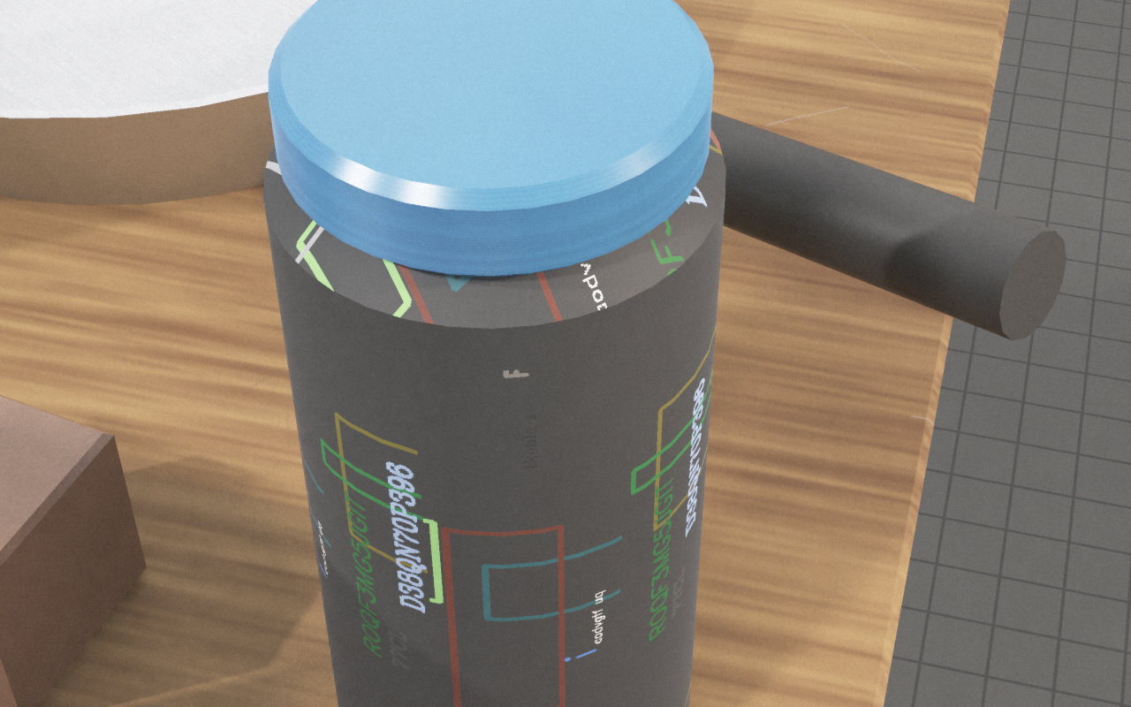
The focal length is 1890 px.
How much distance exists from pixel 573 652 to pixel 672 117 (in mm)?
96

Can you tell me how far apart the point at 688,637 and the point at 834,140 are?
19.7 cm

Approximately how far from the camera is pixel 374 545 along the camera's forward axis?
292 millimetres

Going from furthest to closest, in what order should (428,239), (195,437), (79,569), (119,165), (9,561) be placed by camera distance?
(119,165) > (195,437) > (79,569) > (9,561) > (428,239)

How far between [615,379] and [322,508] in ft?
0.20

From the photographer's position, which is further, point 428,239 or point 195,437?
point 195,437

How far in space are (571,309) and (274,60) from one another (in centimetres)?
5.5

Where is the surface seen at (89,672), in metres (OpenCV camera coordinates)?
(-0.093, 0.063, 0.371)

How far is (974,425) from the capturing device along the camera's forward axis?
4.585 ft

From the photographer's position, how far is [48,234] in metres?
0.47

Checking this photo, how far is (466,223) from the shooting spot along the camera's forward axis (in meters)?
0.24

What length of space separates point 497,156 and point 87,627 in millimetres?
173

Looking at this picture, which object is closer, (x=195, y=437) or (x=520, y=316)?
(x=520, y=316)

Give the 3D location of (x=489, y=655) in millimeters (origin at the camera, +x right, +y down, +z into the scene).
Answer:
(-12, 48, 301)

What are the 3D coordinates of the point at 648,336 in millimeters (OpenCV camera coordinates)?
(12, -2, 263)

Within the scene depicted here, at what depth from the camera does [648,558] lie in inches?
11.75

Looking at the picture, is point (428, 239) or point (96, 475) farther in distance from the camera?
point (96, 475)

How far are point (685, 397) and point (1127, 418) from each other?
1.19 metres

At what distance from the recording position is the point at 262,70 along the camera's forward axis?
510 millimetres

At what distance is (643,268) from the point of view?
257 millimetres

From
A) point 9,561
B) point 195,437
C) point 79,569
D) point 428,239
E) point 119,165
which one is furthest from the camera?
point 119,165

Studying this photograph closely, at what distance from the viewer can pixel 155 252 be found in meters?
0.46

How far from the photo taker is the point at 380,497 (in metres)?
0.28
